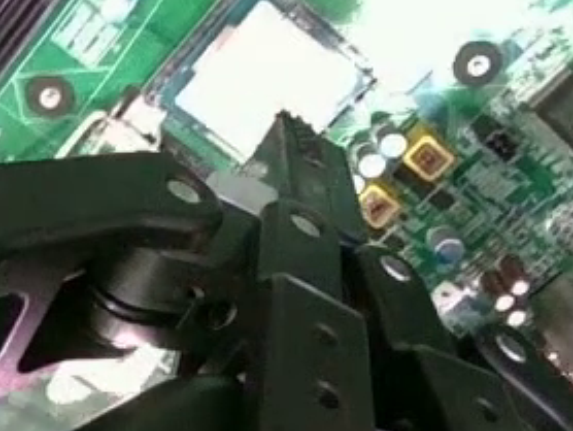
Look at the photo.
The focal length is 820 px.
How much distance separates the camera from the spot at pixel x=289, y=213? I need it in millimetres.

Roughly 126 mm from the viewpoint.

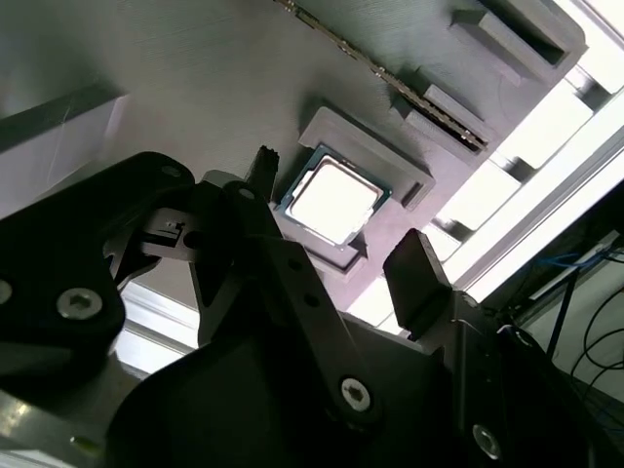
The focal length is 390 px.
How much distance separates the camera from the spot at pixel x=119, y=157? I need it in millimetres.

Roughly 171 mm from the viewpoint.

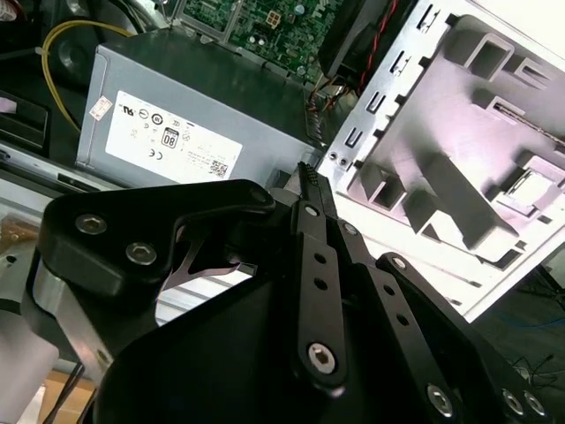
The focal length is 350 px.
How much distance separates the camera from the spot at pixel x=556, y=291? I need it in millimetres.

Roughly 1150 mm from the viewpoint.

